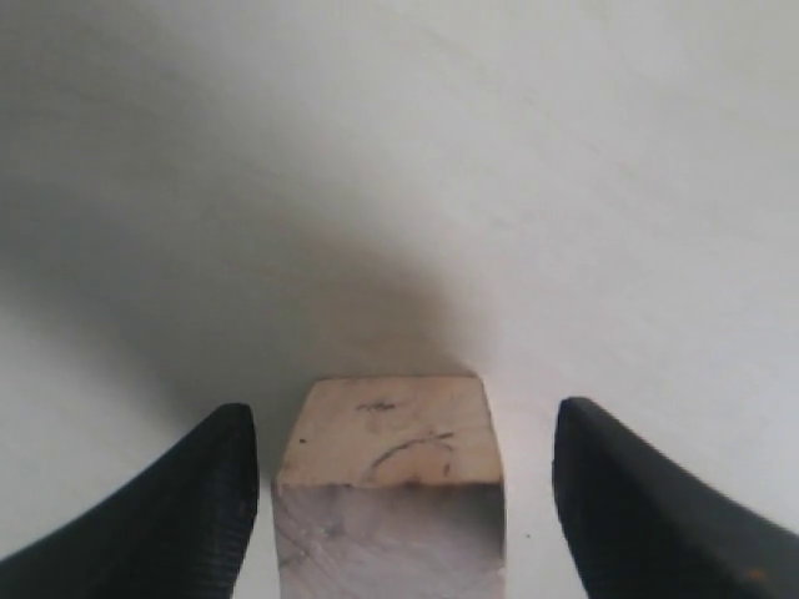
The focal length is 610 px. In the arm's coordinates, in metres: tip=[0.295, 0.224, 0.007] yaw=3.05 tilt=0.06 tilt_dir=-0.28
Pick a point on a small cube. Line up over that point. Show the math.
Small cube: at (390, 468)
Going straight down, the gripper lands at: (405, 448)
Offset right in the picture ≈ -0.002 m
Offset up in the picture ≈ 0.005 m (measured parallel to the ground, though from here the point appears below the landing spot)
Picture right, in the arm's axes = (cos(yaw), sin(yaw)) = (cos(3.05), sin(3.05)) = (-0.996, 0.091)
Picture up, in the arm's axes = (-sin(yaw), cos(yaw)) = (-0.091, -0.996)
Move = offset right × picture right + offset up × picture up = -0.002 × (-0.996, 0.091) + 0.005 × (-0.091, -0.996) = (0.002, -0.005) m
Target = tip + move = (0.295, 0.224) + (0.002, -0.005) = (0.297, 0.219) m
Distance to move = √(0.002² + (-0.005)²) = 0.005 m
Lined up to begin with (within 0.02 m)? 0.005 < 0.02, so yes
